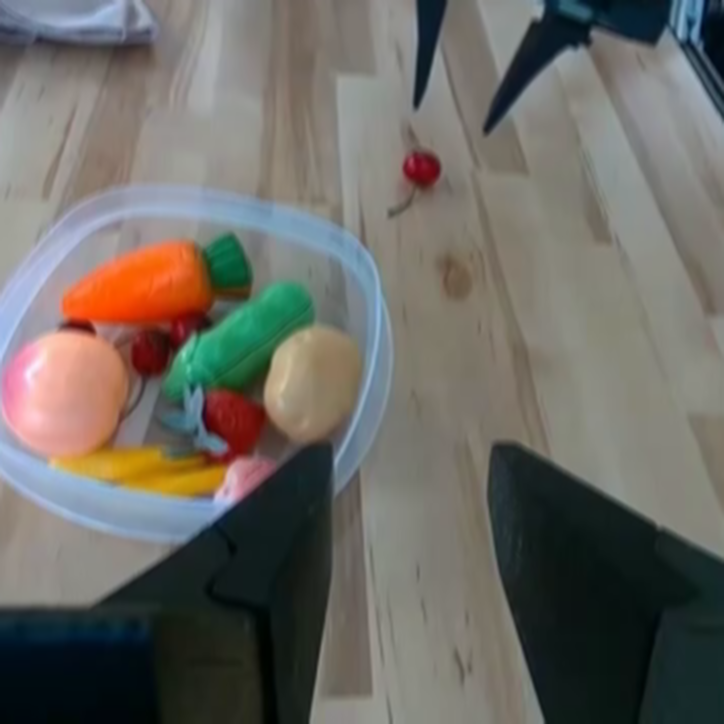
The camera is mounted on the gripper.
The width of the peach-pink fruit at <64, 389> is 0.053 m.
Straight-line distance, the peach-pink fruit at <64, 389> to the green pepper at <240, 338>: 0.081 m.
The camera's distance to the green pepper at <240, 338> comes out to 0.316 m.
